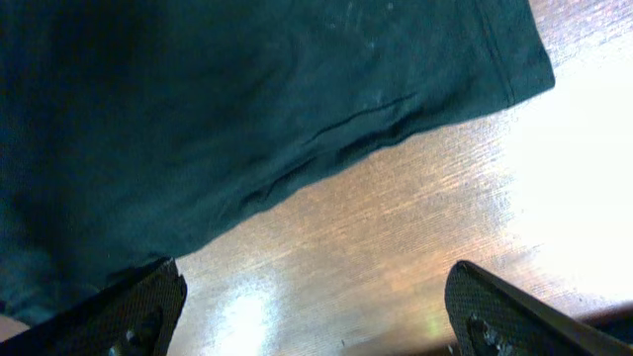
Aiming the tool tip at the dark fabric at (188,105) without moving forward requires 9 cm to the left and 2 cm up.
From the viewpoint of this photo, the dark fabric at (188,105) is 23 cm away.
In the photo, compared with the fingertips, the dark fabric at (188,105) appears higher.
